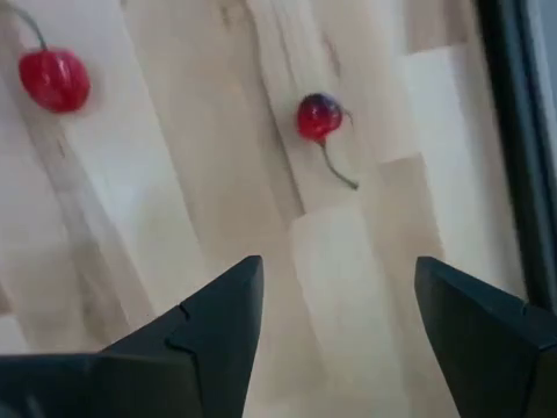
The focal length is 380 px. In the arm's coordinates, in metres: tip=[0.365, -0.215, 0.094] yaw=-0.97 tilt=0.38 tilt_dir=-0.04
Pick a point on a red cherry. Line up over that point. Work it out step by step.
Red cherry: at (53, 74)
Spot straight below the gripper: (291, 233)
Offset right in the image ≈ -0.101 m
Offset up in the image ≈ 0.069 m
Image right, in the arm's axes = (cos(yaw), sin(yaw)) = (cos(-0.97), sin(-0.97)) = (0.565, -0.825)
Image up, in the arm's axes = (-sin(yaw), cos(yaw)) = (0.825, 0.565)
Move = offset right * image right + offset up * image up = -0.101 * (0.565, -0.825) + 0.069 * (0.825, 0.565) = (0.000, 0.122) m
Goal = tip + move = (0.365, -0.215) + (0.000, 0.122) = (0.365, -0.093) m
Distance to move = sqrt(0.000^2 + 0.122^2) = 0.122 m
Lined up before moving (within 0.02 m)? 0.122 >= 0.02, so no
